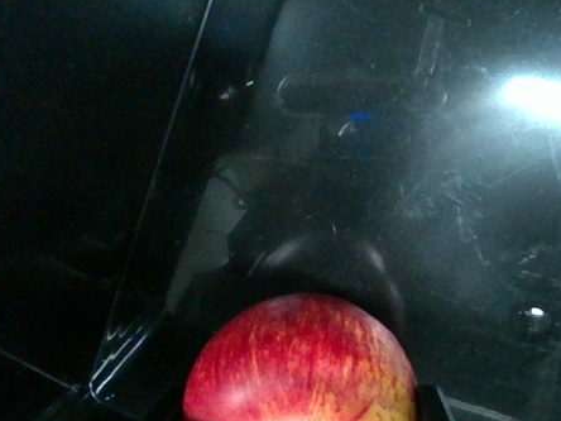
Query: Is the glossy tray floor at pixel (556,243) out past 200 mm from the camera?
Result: no
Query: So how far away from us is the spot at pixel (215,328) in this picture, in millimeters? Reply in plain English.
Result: The spot at pixel (215,328) has a depth from the camera of 191 mm.
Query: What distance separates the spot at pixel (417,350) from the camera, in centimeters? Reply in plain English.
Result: In this image, the depth of the spot at pixel (417,350) is roughly 17.6 cm.
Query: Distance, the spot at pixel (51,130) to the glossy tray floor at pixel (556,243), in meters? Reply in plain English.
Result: Straight-line distance, the spot at pixel (51,130) to the glossy tray floor at pixel (556,243): 0.158 m.
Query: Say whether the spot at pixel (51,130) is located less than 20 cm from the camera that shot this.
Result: yes
